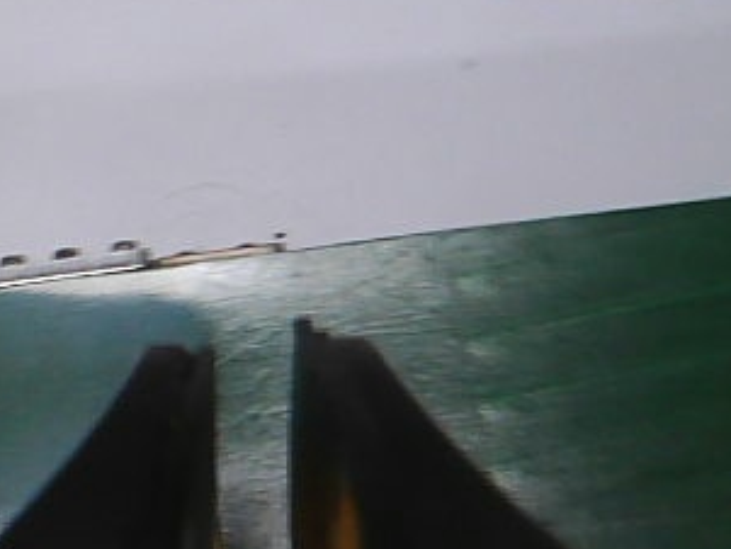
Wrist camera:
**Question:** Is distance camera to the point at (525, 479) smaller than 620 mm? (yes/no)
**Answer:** Yes

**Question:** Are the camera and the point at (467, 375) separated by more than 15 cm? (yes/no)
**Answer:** Yes

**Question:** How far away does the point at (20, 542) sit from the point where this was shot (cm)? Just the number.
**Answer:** 7.9

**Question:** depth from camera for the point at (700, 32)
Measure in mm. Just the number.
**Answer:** 393

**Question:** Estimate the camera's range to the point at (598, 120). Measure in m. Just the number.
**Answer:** 0.382

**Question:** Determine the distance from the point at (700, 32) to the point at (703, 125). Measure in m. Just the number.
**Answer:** 0.032

